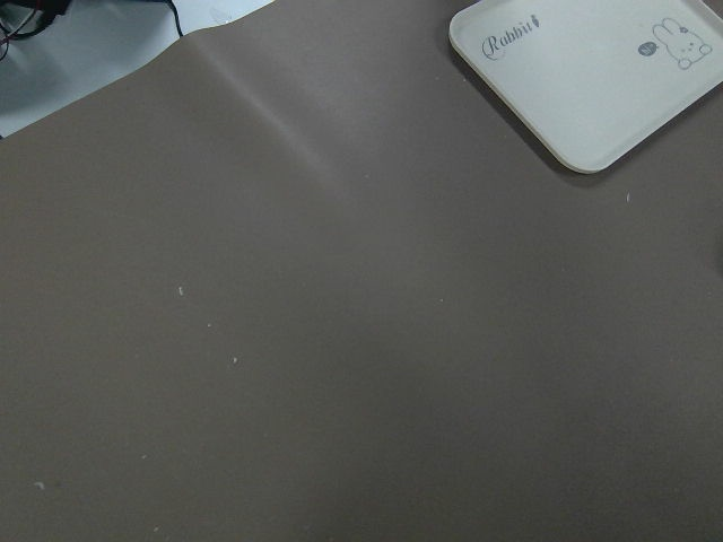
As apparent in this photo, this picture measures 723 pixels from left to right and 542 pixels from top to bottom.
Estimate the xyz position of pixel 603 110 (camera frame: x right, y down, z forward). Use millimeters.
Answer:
(250, -169, 542)

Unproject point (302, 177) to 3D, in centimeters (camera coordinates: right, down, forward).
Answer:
(-5.3, -8.6, 46.9)

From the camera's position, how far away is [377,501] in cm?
38.6

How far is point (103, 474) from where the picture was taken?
36.7cm

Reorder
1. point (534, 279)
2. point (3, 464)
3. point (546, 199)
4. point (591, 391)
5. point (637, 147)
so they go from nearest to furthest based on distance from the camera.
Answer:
point (3, 464) → point (591, 391) → point (534, 279) → point (546, 199) → point (637, 147)

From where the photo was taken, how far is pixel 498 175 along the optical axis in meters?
0.498

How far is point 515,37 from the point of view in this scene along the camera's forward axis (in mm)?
559

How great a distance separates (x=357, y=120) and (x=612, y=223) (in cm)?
26.1

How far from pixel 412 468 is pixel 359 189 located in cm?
23.9

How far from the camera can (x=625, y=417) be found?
1.423 ft

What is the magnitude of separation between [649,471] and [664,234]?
221 mm

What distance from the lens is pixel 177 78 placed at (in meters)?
0.486

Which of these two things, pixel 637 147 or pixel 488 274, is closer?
pixel 488 274

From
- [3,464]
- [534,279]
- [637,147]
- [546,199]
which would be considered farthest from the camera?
[637,147]

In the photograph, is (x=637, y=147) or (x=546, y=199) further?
(x=637, y=147)

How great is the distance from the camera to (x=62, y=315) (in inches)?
15.75

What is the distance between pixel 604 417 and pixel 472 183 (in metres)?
0.232

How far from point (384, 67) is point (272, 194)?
18.2 cm

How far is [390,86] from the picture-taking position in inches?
20.32

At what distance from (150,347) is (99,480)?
98 mm

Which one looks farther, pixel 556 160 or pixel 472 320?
pixel 556 160

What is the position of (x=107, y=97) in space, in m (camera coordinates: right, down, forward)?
(-0.227, -0.158, 0.469)

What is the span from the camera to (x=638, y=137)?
1.751 feet
